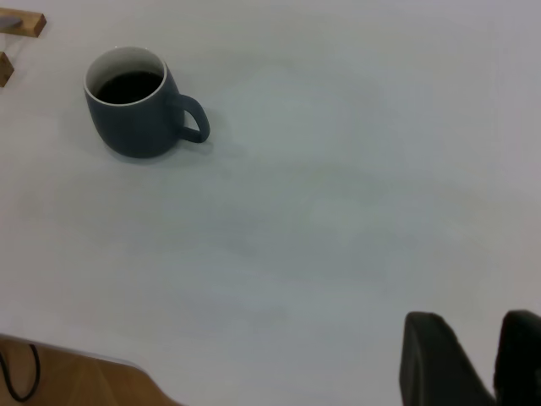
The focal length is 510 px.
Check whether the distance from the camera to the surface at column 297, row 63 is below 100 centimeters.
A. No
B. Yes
B.
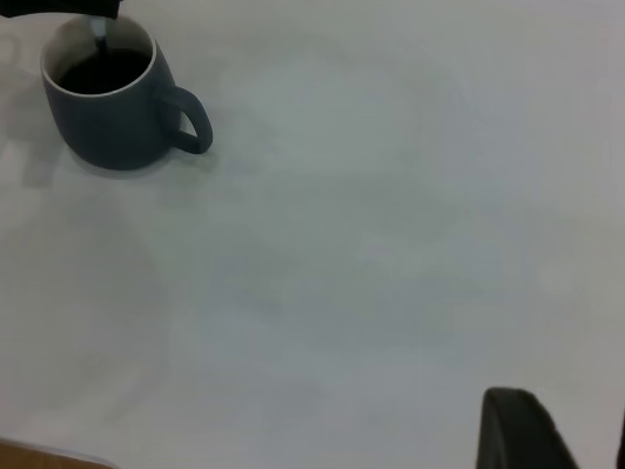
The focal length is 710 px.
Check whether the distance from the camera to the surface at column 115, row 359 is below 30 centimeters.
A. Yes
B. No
B.
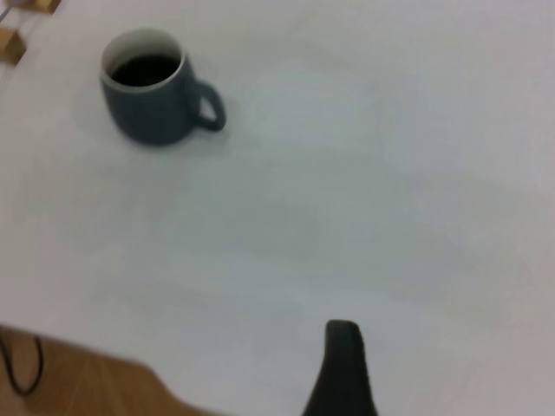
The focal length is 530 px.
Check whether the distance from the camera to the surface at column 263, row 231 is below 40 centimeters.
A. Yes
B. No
B.
